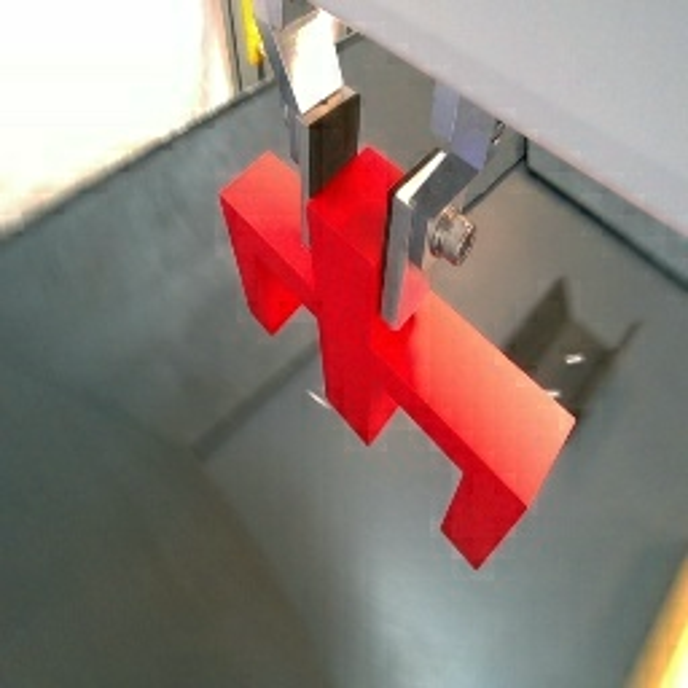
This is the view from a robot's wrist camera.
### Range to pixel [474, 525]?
168 mm

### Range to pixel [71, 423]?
329 mm

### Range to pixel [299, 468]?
406 mm

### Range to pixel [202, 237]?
410 mm

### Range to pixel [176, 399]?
399 mm

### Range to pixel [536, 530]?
379 mm

